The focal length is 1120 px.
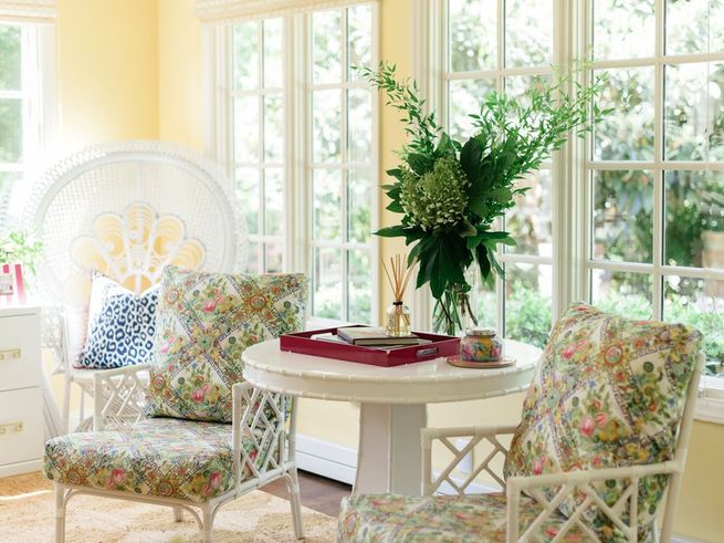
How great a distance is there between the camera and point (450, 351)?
10.6 feet

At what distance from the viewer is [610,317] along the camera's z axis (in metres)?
2.76

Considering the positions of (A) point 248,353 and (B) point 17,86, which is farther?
(B) point 17,86

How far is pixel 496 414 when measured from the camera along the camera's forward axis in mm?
4101

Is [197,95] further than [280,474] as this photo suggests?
Yes

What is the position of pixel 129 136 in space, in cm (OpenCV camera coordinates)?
(-115, -67, 558)

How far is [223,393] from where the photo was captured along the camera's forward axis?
3.70m

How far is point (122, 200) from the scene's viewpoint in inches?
204

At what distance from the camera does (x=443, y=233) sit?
11.1ft

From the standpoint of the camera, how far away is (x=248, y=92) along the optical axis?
5213 mm

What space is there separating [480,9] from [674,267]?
126 centimetres

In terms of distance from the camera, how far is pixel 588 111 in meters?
3.75

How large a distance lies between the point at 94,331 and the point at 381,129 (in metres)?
1.50

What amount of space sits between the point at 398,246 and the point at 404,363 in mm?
1404

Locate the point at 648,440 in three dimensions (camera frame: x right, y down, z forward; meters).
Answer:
(0.65, 0.38, 2.54)

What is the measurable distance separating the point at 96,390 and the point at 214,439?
49 centimetres

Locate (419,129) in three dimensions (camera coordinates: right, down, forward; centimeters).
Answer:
(20, -49, 390)

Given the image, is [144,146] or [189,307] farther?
[144,146]

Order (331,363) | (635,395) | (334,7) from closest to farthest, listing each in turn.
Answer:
(635,395)
(331,363)
(334,7)

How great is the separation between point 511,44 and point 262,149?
152 cm

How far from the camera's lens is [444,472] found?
116 inches

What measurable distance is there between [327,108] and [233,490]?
2.00m

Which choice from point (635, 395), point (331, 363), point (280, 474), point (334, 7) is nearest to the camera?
point (635, 395)
